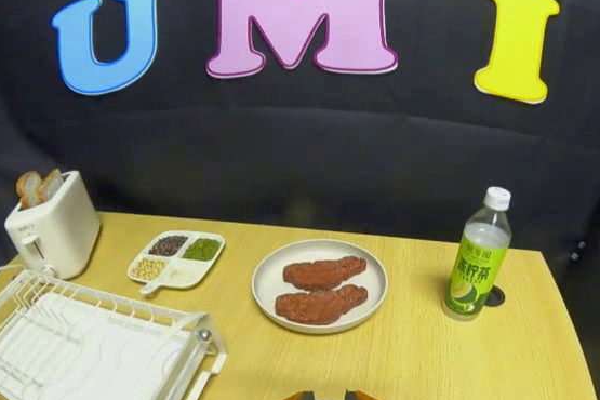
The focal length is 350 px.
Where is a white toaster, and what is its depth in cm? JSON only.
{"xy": [52, 230], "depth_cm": 46.4}
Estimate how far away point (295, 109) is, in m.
0.600
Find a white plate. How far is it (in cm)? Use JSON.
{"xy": [311, 249], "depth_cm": 58.3}
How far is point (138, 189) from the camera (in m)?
0.741
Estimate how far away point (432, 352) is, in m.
0.424
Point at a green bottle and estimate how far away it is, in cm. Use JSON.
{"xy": [484, 241], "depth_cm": 38.9}
